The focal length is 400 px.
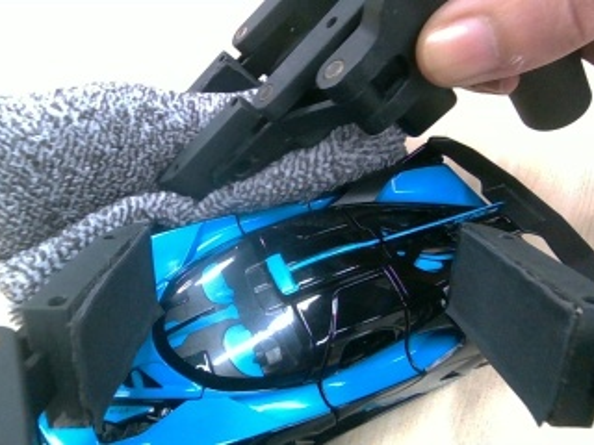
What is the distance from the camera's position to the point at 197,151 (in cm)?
11.4

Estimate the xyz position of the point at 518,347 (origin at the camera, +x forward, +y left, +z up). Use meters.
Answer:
(0.069, -0.036, -0.021)

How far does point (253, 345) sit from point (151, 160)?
6.3cm

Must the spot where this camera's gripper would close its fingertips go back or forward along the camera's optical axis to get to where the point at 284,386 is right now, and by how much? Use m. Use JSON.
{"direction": "back", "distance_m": 0.023}

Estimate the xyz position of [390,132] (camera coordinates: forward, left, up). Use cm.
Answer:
(12.1, -2.7, 2.7)

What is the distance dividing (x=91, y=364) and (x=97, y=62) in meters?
0.20

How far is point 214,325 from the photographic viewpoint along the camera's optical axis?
0.10m

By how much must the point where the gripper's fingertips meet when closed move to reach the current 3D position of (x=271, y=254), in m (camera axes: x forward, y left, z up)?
(-0.011, 0.007, -0.001)

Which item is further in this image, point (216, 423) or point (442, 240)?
point (442, 240)

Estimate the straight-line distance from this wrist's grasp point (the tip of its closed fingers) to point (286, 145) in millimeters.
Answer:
30

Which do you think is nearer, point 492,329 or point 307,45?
point 492,329

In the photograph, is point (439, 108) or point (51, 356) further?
point (439, 108)

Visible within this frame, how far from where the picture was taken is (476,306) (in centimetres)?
8.2

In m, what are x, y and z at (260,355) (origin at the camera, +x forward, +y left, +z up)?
(0.092, 0.008, -0.030)

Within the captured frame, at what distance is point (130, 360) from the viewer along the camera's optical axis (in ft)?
0.25

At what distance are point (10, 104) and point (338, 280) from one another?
0.323 feet

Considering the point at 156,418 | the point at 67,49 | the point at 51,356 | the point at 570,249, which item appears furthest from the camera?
the point at 67,49

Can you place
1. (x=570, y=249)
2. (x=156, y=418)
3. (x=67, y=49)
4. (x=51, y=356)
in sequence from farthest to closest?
(x=67, y=49)
(x=570, y=249)
(x=156, y=418)
(x=51, y=356)

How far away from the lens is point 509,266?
71mm

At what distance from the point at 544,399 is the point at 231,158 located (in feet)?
0.29

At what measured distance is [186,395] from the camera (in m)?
0.09

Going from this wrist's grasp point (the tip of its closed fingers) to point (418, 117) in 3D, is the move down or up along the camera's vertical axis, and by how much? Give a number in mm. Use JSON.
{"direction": "up", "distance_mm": 36}

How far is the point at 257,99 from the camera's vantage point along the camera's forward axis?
106 mm

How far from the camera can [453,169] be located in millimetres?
141

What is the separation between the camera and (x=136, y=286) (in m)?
0.08

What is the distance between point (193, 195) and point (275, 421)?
0.07m

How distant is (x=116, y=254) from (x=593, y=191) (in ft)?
0.69
